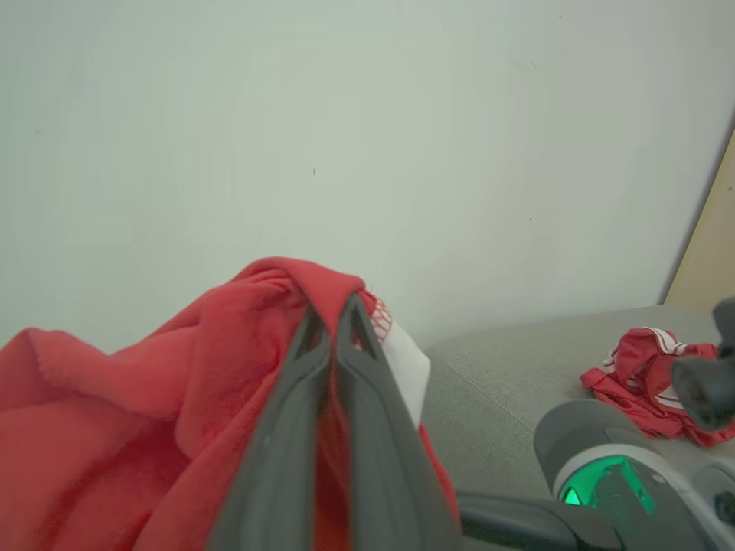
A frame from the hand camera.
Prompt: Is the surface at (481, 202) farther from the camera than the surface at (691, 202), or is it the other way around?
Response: the surface at (691, 202)

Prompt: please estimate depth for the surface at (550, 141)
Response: 83.1 cm

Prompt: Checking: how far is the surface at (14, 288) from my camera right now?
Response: 43.6 cm

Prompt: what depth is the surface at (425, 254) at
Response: 77.9 cm

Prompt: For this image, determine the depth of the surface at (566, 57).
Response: 76.0 cm

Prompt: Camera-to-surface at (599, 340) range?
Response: 75.3 cm

